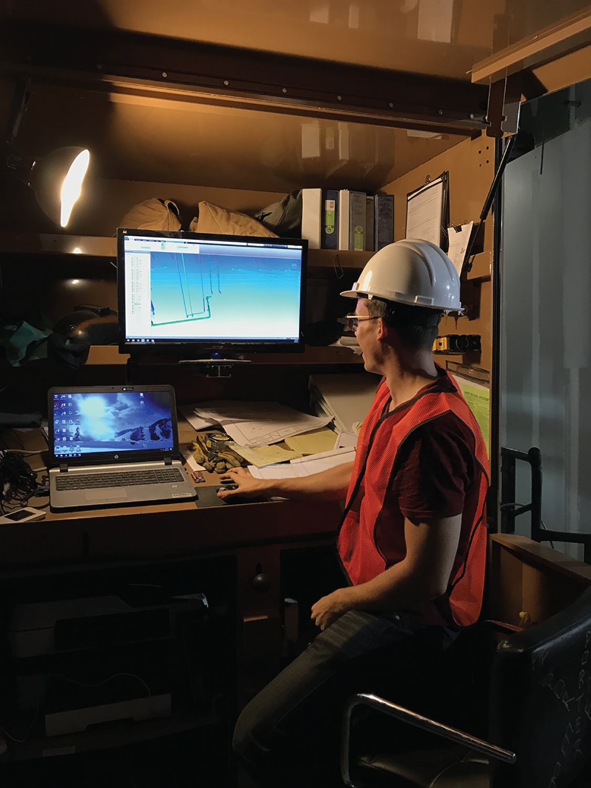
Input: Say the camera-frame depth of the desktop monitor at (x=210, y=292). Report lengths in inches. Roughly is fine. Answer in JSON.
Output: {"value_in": 82}
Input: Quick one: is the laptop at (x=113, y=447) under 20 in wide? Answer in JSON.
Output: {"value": true}
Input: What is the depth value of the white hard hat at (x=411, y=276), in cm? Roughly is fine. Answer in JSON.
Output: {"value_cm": 167}
